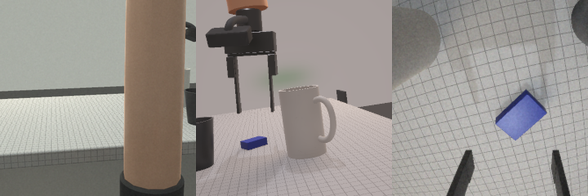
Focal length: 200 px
Q1. How far does the camera sit from the block at (520, 115)?
A) 867 millimetres
B) 1793 millimetres
C) 419 millimetres
D) 203 millimetres
A1. D)

Q2. How far does the camera sit from pixel (495, 114)?
A) 314 millimetres
B) 222 millimetres
C) 631 millimetres
D) 445 millimetres
A2. B)

Q3. How far does the camera sit from pixel (454, 118)?
A) 227 millimetres
B) 154 millimetres
A3. A)

Q4. How far does the camera sit from pixel (569, 45)?
A) 443 millimetres
B) 189 millimetres
C) 678 millimetres
D) 289 millimetres
A4. B)

Q5. How far does the camera sit from pixel (504, 109)?
A) 64 millimetres
B) 217 millimetres
C) 118 millimetres
D) 35 millimetres
A5. B)

Q6. How far does the camera sit from pixel (511, 191)?
A) 48 millimetres
B) 262 millimetres
C) 149 millimetres
D) 84 millimetres
A6. B)

